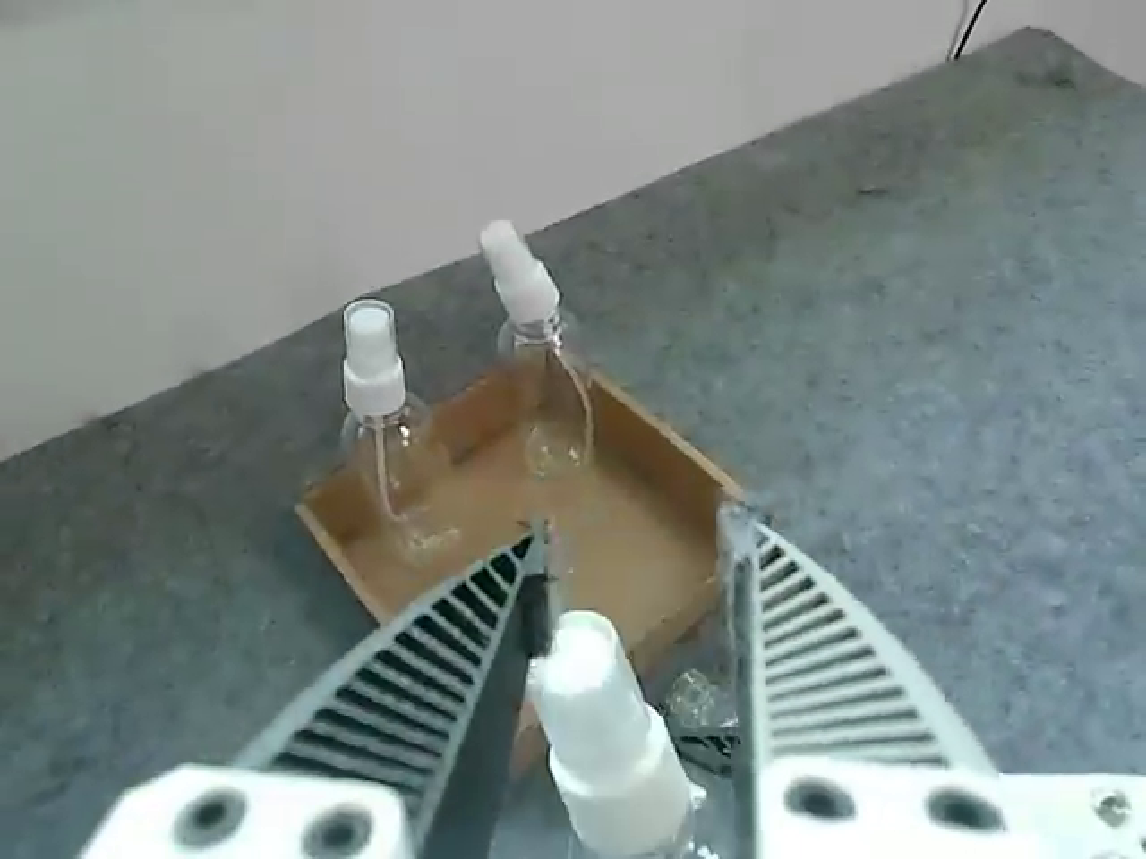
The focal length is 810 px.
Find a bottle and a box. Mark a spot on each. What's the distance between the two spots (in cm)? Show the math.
Bottle: pixel (391, 446), depth ≈ 33.3 cm
Box: pixel (634, 518), depth ≈ 39.7 cm
Difference in the image plane ≈ 11.2 cm
Depth difference = 39.7 − 33.3 = 6.4 cm
Distance = √(difference in the image plane² + depth difference²) = √(11.2² + 6.4²) = 12.9 cm
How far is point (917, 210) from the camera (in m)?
0.529
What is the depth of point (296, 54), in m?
0.400
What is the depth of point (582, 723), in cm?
13.7
